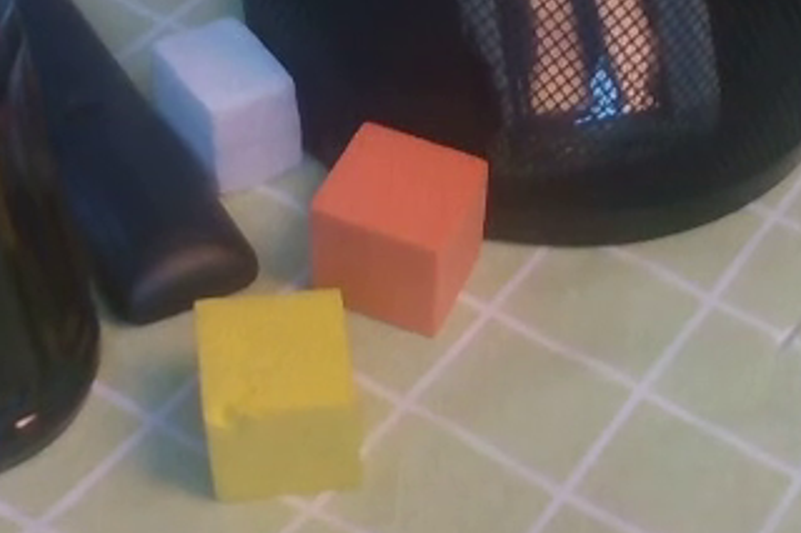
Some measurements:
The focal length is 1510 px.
What's the depth of the white cube at column 221, row 88 in this frame in mm? No need to be exact.
414 millimeters
The white cube at column 221, row 88 width in mm? No need to be exact.
45 millimeters
